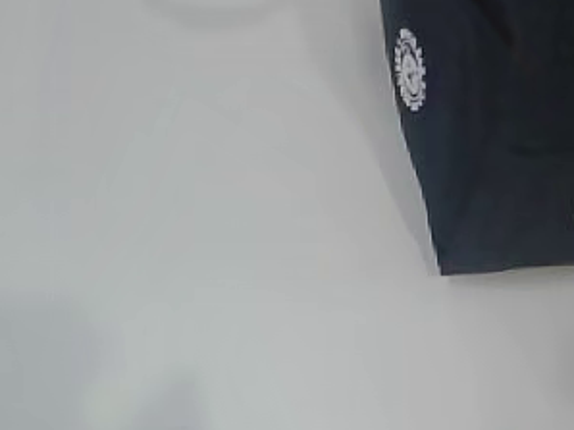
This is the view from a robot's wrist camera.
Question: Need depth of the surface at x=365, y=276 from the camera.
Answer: 41.4cm

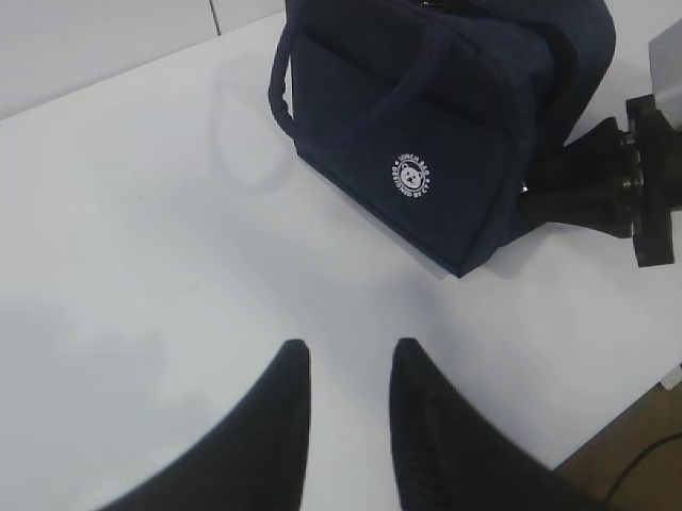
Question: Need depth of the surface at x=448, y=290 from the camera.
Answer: 41.2cm

